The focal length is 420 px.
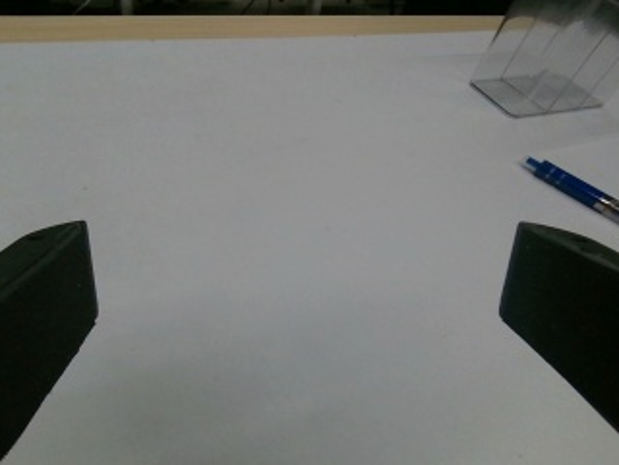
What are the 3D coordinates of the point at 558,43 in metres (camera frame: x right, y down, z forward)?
(0.189, -0.144, 0.338)

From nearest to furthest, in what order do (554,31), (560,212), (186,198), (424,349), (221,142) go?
1. (424,349)
2. (186,198)
3. (221,142)
4. (560,212)
5. (554,31)

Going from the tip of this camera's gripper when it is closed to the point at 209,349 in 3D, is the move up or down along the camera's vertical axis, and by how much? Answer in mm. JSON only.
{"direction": "down", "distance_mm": 47}

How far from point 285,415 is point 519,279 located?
0.11 meters

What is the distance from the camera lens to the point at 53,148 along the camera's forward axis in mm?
231

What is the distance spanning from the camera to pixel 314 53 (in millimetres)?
384

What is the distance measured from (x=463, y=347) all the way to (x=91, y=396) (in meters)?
0.16

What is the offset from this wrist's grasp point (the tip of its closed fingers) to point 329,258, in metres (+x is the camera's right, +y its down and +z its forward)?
(0.011, 0.012, 0.111)

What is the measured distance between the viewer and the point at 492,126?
0.36 metres

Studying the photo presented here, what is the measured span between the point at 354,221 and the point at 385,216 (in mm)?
22

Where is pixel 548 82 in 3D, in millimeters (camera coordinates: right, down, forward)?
(198, -125, 367)

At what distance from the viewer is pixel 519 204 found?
0.29 meters

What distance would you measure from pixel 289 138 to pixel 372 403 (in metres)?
0.18

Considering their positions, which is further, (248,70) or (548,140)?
(548,140)

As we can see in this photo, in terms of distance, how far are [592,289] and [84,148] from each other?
0.25 meters

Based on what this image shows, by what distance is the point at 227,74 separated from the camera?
0.33 metres

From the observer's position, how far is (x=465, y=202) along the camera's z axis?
0.28 meters

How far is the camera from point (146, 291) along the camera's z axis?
0.607ft

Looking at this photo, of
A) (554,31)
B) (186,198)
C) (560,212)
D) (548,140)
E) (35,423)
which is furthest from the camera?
(548,140)

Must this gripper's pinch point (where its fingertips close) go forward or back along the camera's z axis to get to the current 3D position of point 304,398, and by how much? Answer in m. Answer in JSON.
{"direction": "forward", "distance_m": 0.059}

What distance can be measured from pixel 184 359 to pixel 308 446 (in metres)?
0.06

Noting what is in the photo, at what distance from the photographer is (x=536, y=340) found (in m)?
0.09

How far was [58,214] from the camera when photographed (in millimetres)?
201

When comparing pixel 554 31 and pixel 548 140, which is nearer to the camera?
pixel 554 31

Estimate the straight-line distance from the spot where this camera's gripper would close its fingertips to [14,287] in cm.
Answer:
6.9

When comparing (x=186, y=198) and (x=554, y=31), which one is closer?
(x=186, y=198)

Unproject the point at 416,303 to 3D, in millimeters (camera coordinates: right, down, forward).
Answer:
(53, 36, 217)
